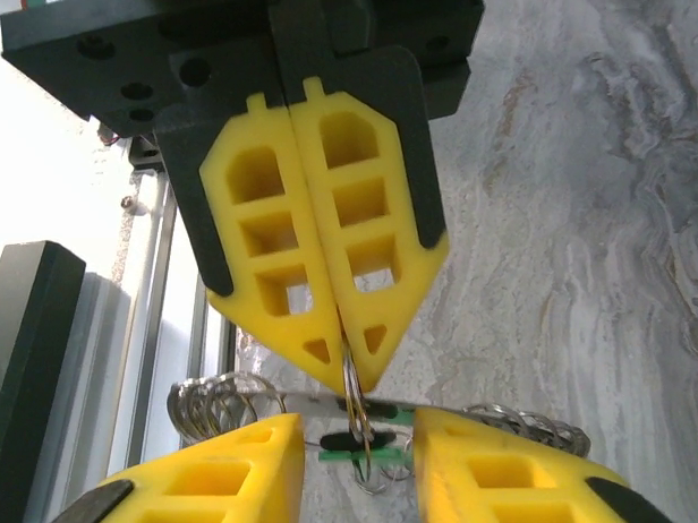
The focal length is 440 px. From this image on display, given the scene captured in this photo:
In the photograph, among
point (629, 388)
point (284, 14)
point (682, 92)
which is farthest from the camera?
point (682, 92)

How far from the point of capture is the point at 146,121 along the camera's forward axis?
0.11m

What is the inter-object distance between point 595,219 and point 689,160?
0.08 metres

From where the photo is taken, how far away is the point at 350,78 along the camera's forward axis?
0.275ft

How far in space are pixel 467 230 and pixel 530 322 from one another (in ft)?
0.23

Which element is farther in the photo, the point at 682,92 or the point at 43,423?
the point at 682,92

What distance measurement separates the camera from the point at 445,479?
6.3 centimetres

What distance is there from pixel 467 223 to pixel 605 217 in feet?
0.28

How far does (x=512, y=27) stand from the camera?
1.185 feet

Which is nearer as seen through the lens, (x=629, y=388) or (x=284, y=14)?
(x=284, y=14)

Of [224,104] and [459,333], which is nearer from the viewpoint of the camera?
[224,104]

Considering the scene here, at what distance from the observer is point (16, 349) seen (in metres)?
0.23

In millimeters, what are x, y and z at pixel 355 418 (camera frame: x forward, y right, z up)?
(94, 1, -33)

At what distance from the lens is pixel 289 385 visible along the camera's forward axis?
24.6 cm

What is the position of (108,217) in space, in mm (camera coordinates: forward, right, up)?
(314, -171, 31)

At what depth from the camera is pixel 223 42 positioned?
0.09m

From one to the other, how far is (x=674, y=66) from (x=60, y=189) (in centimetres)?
46.8

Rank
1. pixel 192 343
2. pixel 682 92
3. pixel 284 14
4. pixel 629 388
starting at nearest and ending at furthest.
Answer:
pixel 284 14
pixel 629 388
pixel 192 343
pixel 682 92

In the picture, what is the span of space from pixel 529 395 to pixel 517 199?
12.5 cm

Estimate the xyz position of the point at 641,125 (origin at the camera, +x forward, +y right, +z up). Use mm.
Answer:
(303, 204, 95)

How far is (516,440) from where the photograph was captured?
74mm

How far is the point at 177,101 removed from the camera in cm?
10.6

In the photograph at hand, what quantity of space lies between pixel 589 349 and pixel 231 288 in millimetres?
219
